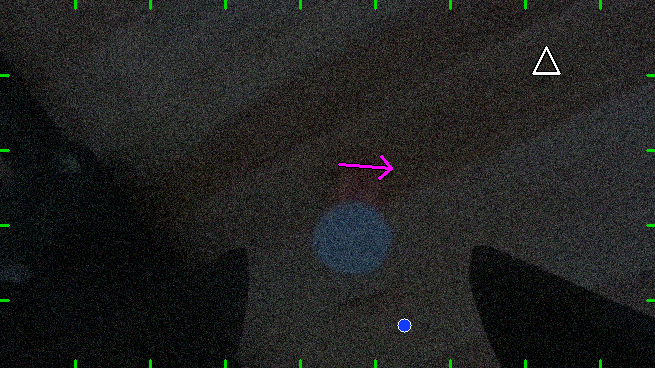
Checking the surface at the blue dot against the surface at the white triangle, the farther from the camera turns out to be the surface at the blue dot.
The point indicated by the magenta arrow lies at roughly 19.6 centimeters from the camera.
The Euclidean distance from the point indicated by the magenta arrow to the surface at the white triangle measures 7.8 centimeters.
